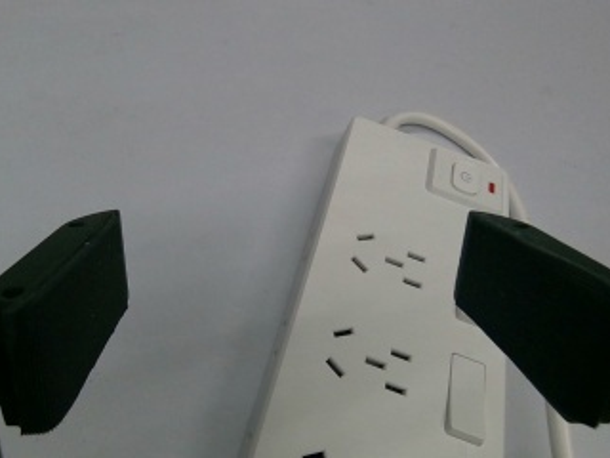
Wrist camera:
Prompt: Compared with the switch seen at (466, 178), is the strip seen at (380, 315) farther from the camera?
Response: no

Prompt: Compared with the spot at pixel (597, 214), is the spot at pixel (183, 199) farther from the camera?
Response: no

Prompt: Compared with the spot at pixel (483, 289), is the spot at pixel (527, 197) farther from the camera?
Response: yes

Prompt: Compared with the spot at pixel (426, 67), is the spot at pixel (239, 132) farther from the camera?
Response: no

